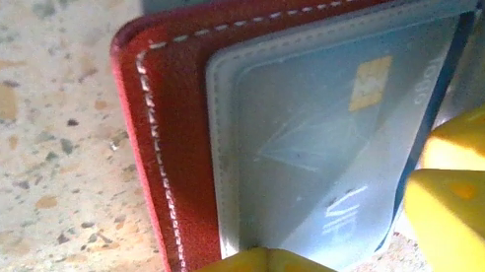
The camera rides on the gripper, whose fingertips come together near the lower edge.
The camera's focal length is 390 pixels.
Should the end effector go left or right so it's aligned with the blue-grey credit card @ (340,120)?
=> Easy: right.
